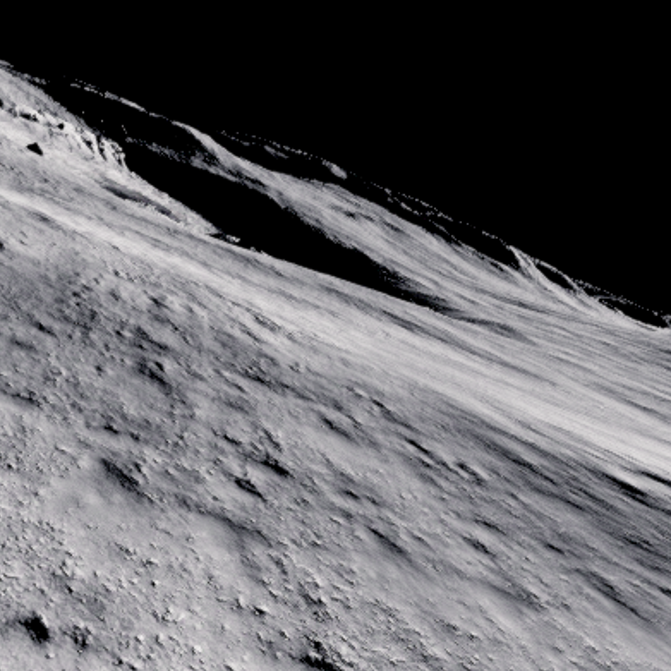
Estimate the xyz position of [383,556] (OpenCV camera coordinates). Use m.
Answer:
(0.67, 3.18, 7.67)

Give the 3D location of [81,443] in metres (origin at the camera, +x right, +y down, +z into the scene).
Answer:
(-3.61, 1.53, 7.24)

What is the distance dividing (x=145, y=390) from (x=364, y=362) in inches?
426

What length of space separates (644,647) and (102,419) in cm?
877

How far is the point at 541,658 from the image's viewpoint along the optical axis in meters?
6.88

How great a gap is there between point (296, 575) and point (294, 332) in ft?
47.3

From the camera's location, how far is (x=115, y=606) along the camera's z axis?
15.4 ft

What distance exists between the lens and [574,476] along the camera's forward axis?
15390 mm

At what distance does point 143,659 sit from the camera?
14.0 feet

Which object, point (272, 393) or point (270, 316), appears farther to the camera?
point (270, 316)

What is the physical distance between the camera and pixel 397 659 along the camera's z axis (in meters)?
5.71

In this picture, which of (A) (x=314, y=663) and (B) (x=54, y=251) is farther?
(B) (x=54, y=251)

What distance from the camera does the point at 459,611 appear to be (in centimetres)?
711

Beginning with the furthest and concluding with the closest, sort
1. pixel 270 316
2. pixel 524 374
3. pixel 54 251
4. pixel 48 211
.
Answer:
pixel 524 374
pixel 48 211
pixel 270 316
pixel 54 251

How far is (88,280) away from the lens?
1523 cm

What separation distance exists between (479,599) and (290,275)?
2056 inches

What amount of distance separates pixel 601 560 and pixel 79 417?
9805mm

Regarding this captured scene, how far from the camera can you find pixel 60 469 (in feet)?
21.1

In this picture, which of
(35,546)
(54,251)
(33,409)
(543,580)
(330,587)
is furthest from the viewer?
(54,251)

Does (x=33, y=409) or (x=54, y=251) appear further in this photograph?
(x=54, y=251)

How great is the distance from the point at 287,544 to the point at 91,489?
264cm

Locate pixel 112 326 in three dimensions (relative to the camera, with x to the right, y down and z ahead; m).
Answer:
(-5.22, -0.19, 12.34)

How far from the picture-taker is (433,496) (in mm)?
10467
